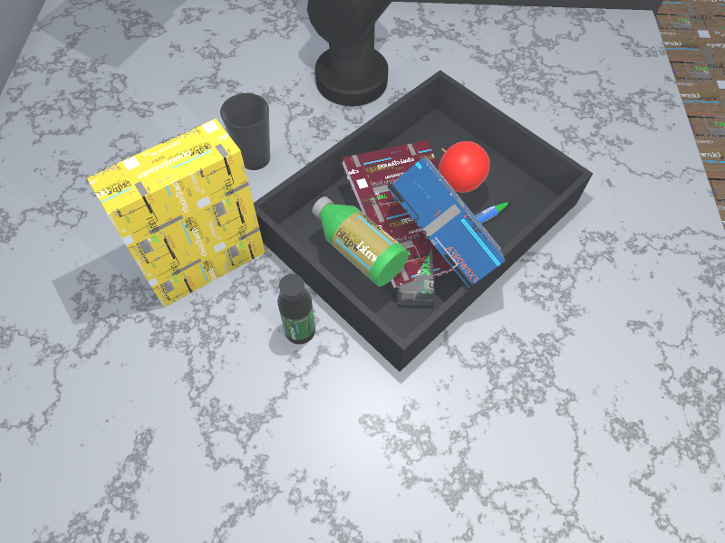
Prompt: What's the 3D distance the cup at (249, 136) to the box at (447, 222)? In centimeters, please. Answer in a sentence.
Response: It comes to 33.4cm.

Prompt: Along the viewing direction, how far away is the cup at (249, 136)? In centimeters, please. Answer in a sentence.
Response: I'd say 88.0cm.

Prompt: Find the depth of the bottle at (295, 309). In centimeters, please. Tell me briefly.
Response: Close to 72.4cm.

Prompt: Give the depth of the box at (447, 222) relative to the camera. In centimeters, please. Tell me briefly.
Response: Depth: 74.8cm.

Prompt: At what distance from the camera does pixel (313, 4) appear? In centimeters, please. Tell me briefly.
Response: Around 89.5cm.

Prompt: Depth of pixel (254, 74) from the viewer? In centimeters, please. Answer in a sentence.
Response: The camera is 107.0cm from pixel (254, 74).

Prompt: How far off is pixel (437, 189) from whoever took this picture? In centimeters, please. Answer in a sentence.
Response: Pixel (437, 189) sits about 74.2cm away.

